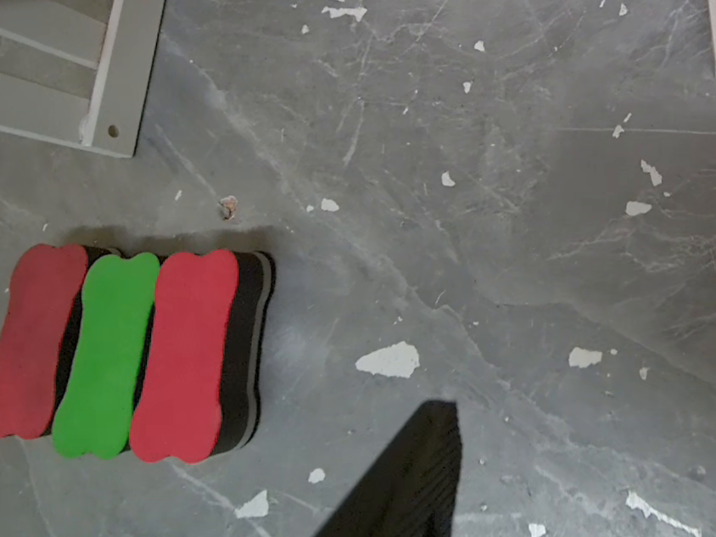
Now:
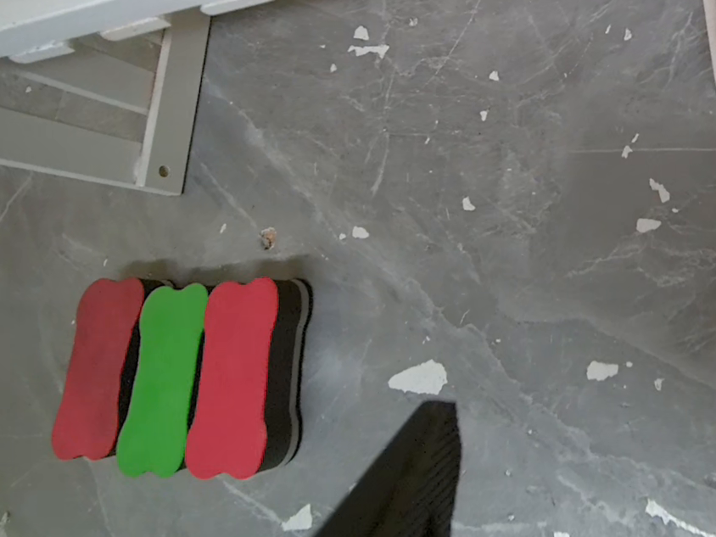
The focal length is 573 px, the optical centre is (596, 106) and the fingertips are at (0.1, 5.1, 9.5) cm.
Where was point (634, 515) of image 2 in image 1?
[614, 507]
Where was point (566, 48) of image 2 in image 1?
[557, 21]
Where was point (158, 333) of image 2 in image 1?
[102, 305]
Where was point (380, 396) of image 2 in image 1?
[346, 378]
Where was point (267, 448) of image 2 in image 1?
[222, 430]
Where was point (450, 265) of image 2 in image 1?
[425, 242]
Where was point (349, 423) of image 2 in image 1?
[312, 406]
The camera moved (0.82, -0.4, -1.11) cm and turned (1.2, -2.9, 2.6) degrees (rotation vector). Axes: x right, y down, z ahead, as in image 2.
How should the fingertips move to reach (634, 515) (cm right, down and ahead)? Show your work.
Match in image 1: (614, 507)
Lens distortion: small
Corrected for the turn = (614, 507) rotated by (-1.2, 2.9, -2.6) degrees = (662, 525)
Disparity in x = 662 - 634 = 28 px
Pixels from centre = 662 - 596 = 66 px
Depth = (focal length * move right - pixels from centre * move ahead) / disparity = (573 * 0.82 - 66 * (-1.11)) / 28 = (469.86 - (-73.26)) / 28 = 543.12 / 28 = 19.4 cm
Right of the camera ≈ 1.3 cm
Down from the camera ≈ 12.9 cm
From the fingertips = (right, down, depth) - fingertips = (1.3, 12.9, 19.4) - (0.1, 5.1, 9.5) = (1.2, 7.8, 9.9) cm
Between the fingers? no
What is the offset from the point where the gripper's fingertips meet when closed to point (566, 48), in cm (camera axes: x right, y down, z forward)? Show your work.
Match in image 1: (557, 21)
Lens distortion: small
Corrected for the turn = (557, 21) rotated by (-1.2, 2.9, -2.6) degrees = (583, 35)
Disparity in x = 583 - 566 = 17 px
Pixels from centre = 583 - 596 = -13 px
Depth = (focal length * move right - pixels from centre * move ahead) / disparity = (573 * 0.82 - (-13) * (-1.11)) / 17 = (469.86 - 14.43) / 17 = 455.43 / 17 = 26.8 cm
Right of the camera ≈ -1.4 cm
Down from the camera ≈ -2.5 cm
From the fingertips = (right, down, depth) - fingertips = (-1.4, -2.5, 26.8) - (0.1, 5.1, 9.5) = (-1.5, -7.6, 17.3) cm
Between the fingers? no
